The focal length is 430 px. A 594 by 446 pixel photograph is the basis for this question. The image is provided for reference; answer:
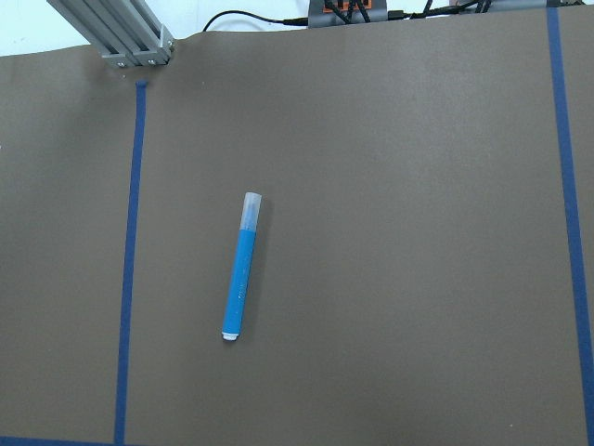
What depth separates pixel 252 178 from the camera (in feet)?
1.35

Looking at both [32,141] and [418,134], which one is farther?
[32,141]

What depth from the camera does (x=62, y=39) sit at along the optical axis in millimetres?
607

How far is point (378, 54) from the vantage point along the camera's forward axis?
1.365 feet

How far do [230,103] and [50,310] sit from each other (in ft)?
0.88

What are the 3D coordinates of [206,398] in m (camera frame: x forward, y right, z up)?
(0.380, -0.081, -0.157)

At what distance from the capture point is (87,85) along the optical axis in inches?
18.05

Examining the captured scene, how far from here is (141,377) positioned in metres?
0.39

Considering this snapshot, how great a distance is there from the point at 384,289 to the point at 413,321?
35 mm

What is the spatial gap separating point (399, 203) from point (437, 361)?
139 mm

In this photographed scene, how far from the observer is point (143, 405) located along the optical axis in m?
0.39

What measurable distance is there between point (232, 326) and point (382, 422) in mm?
149

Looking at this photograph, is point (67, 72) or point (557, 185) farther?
point (67, 72)

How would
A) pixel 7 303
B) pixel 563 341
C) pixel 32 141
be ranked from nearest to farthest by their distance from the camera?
pixel 563 341 < pixel 7 303 < pixel 32 141

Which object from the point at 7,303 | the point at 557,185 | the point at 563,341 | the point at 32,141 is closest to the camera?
the point at 563,341

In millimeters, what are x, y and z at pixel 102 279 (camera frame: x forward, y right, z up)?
(415, -189, -56)

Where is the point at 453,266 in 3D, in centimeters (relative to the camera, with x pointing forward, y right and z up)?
(36.9, 13.5, -3.9)

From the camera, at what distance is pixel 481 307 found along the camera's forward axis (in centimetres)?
36.0

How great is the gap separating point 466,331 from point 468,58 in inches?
9.84

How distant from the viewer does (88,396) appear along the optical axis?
39.6 cm

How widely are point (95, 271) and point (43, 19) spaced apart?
1.419ft

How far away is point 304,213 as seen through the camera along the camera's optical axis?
0.40 m
